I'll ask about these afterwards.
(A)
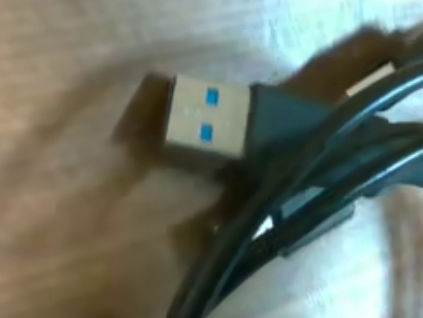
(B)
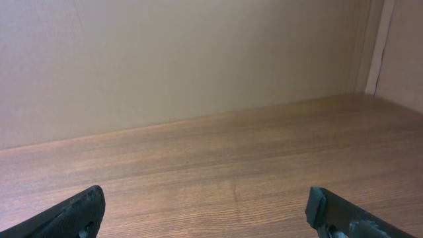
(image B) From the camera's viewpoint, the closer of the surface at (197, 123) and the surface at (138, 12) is the surface at (138, 12).
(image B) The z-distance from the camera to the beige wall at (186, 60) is 57 cm.
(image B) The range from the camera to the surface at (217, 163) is 42 cm.
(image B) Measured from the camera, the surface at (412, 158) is 36 cm away.
